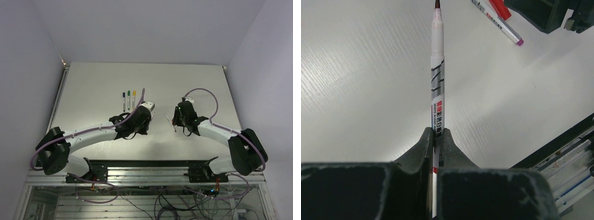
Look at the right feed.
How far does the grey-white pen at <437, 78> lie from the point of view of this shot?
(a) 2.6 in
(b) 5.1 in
(b)
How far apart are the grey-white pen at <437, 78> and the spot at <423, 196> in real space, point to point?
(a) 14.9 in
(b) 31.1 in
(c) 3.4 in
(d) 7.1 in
(c)
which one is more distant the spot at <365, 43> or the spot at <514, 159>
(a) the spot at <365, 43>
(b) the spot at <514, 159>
(b)
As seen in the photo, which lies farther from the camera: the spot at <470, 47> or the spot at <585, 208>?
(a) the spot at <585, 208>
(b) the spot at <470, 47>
(a)
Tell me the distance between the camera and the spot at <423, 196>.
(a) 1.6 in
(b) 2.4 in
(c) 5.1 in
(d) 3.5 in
(b)
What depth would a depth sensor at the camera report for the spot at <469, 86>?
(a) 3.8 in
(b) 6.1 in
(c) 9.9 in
(c)
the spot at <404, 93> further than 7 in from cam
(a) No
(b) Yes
(b)
